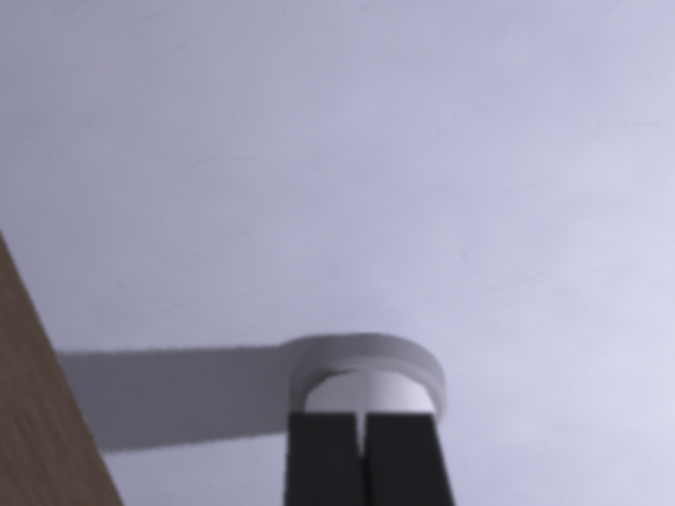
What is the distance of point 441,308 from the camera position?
1.740 feet

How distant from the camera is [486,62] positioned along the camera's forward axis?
0.43m

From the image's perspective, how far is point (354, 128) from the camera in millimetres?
450

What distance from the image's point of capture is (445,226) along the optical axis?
1.609 ft

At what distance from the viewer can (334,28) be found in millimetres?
415

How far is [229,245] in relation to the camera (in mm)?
498

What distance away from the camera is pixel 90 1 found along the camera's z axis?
0.41m

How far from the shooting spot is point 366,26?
1.361 feet
